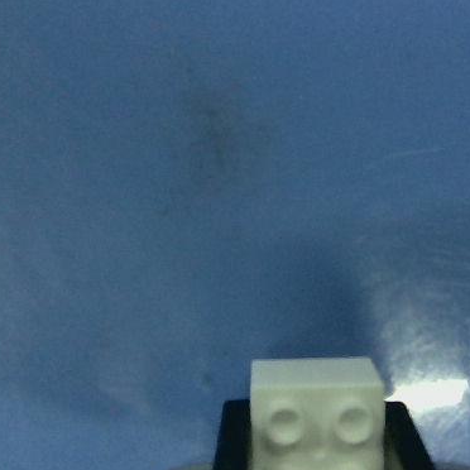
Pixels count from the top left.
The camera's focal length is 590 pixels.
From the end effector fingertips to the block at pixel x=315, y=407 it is 24 millimetres.
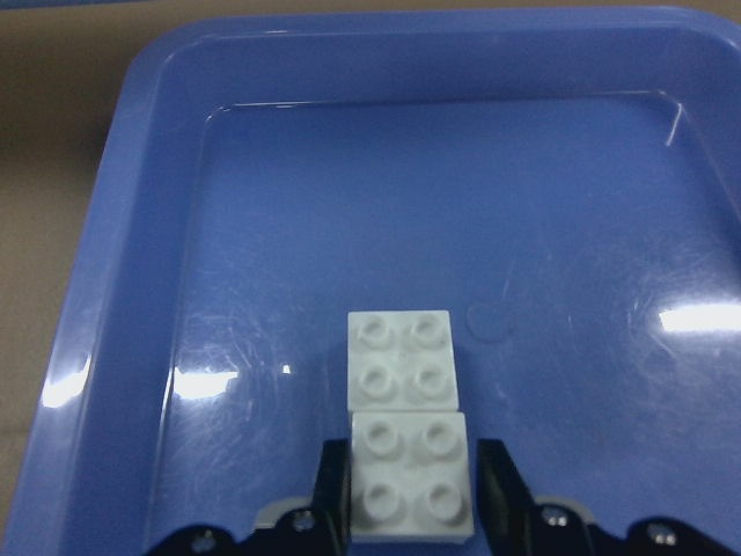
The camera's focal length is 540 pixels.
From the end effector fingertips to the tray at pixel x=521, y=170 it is 132 millimetres.
